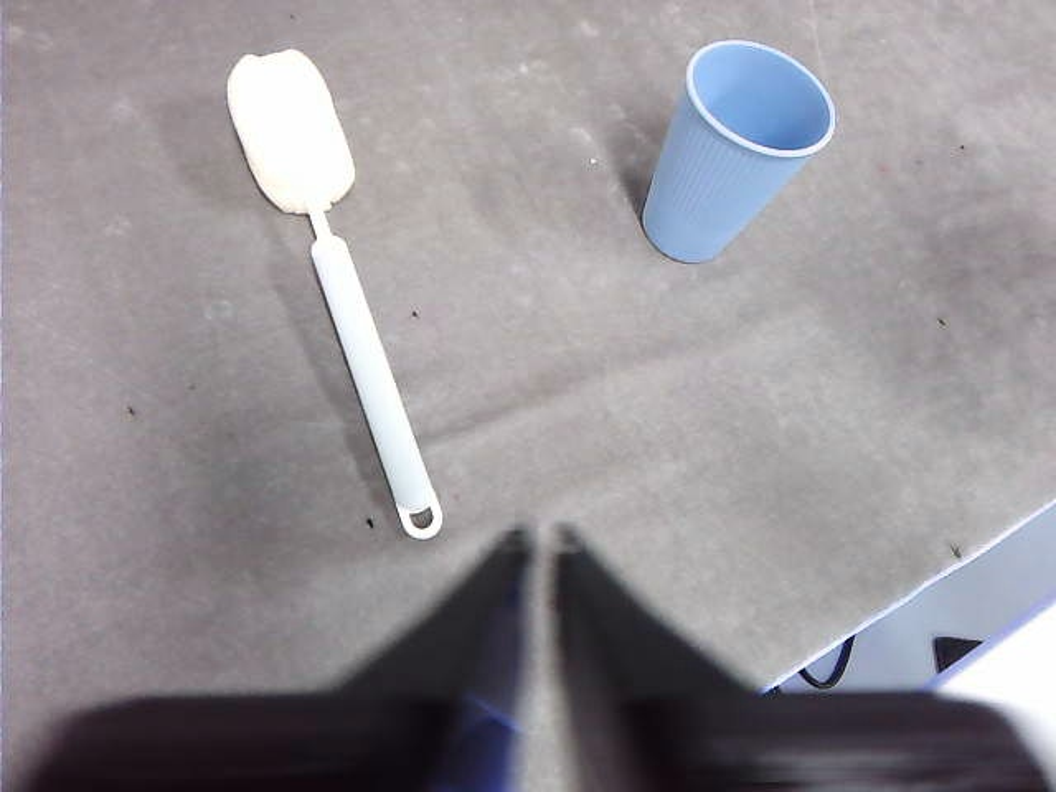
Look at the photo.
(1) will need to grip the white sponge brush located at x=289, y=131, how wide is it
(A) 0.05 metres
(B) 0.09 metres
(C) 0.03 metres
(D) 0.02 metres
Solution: A
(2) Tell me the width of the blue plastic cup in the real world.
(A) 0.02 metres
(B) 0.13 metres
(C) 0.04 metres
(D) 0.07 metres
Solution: D
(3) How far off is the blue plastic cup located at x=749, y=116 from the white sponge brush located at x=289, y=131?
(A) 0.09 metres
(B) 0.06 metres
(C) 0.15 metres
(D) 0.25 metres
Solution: D
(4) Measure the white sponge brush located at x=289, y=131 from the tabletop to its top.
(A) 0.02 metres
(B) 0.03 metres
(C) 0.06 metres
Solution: C
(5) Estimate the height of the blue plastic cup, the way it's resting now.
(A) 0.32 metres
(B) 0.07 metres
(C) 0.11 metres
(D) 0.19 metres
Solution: C
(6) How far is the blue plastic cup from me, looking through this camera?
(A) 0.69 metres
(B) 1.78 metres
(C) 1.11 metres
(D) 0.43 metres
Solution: D
